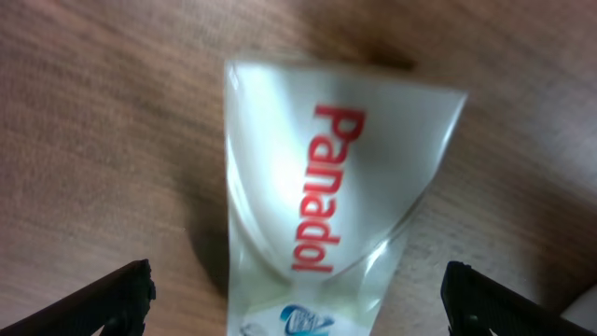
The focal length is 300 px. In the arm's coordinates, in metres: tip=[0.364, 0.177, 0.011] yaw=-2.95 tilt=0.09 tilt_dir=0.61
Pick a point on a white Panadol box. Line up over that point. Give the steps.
White Panadol box: pixel (322, 188)
Going straight down, the gripper lands at: (296, 275)
Offset right in the image ≈ 0.007 m
Offset up in the image ≈ 0.036 m
Image right, in the arm's axes = (cos(yaw), sin(yaw)) = (cos(-2.95), sin(-2.95)) = (-0.982, -0.190)
Image up, in the arm's axes = (-sin(yaw), cos(yaw)) = (0.190, -0.982)
Move = offset right * image right + offset up * image up = 0.007 * (-0.982, -0.190) + 0.036 * (0.190, -0.982) = (0.000, -0.037) m
Target = tip + move = (0.364, 0.177) + (0.000, -0.037) = (0.364, 0.140) m
Length of the move = sqrt(0.000^2 + (-0.037)^2) = 0.037 m
Lined up before the move (within 0.02 m)? 0.037 >= 0.02, so no
